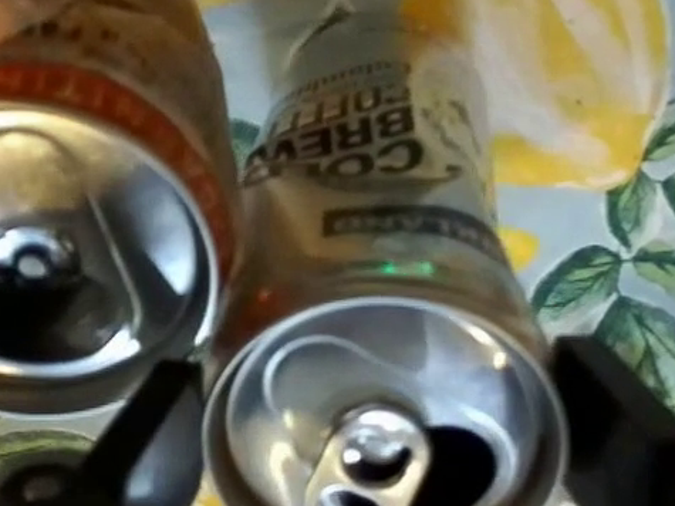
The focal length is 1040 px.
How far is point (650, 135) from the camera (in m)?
0.290
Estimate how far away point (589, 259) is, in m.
0.308
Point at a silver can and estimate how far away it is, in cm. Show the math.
Position in the image: (387, 429)
Opposite edges: (220, 339), (507, 267)
Size in the image = √((507 − 220)² + (339 − 267)²) = 296 px
Real size ≈ 4.5 cm
Distance = focal length × real size ÷ size in the image = 1040 × 4.5 ÷ 296 = 15.8 cm
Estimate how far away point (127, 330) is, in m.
0.154
